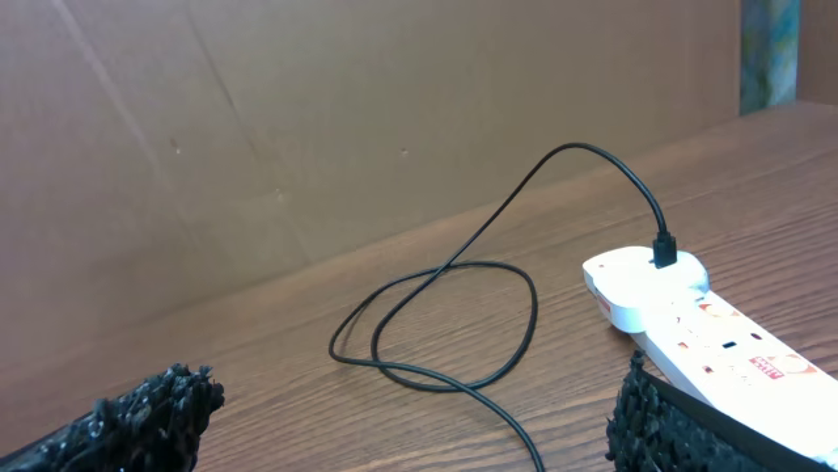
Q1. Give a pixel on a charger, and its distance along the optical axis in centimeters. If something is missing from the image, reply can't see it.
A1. <634, 283>, 30 centimetres

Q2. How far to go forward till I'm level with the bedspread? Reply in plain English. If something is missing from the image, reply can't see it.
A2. can't see it

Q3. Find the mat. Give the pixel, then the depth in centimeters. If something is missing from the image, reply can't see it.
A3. can't see it

